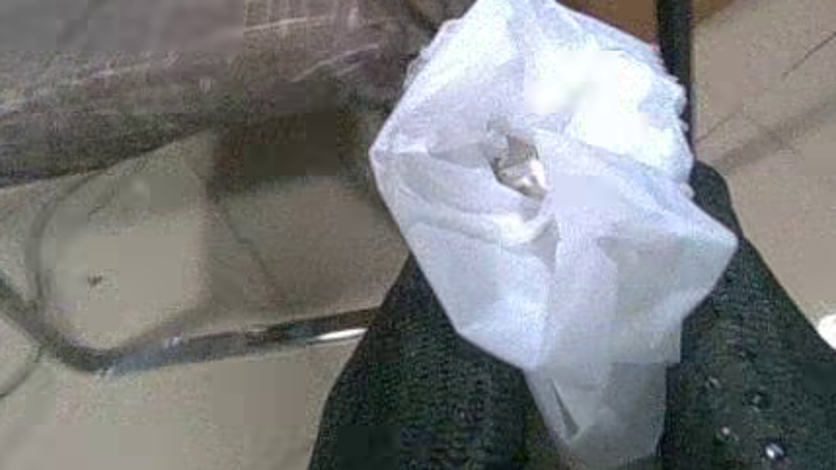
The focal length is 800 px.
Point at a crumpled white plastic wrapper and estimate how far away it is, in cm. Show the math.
Position in the image: (540, 201)
Endpoints: (449, 316), (684, 133)
Apparent size = √((684 − 449)² + (316 − 133)²) = 298 px
True size ≈ 2.6 cm
Distance from the camera = focal length × true size ÷ apparent size = 800 × 2.6 ÷ 298 = 7.0 cm
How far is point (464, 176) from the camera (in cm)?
6.6
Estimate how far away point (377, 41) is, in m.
0.486
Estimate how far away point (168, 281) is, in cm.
88.9
